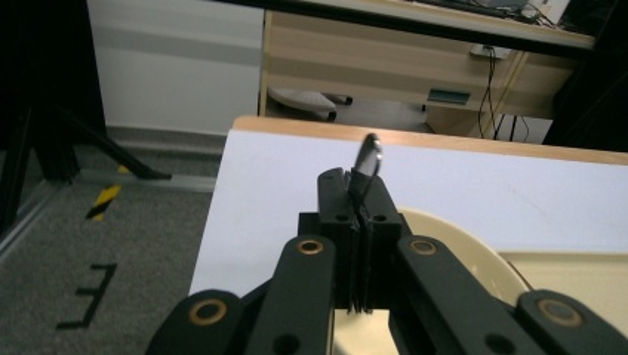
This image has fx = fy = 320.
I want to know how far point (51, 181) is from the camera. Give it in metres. Its depth is about 1.134 m.
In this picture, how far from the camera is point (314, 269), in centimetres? Approximately 6.5 cm.
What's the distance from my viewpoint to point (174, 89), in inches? Approximately 52.4 in.
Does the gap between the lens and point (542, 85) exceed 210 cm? no
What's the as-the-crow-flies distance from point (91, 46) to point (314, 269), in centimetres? approx 120.3 cm
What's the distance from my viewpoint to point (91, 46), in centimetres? About 96.7 cm from the camera.
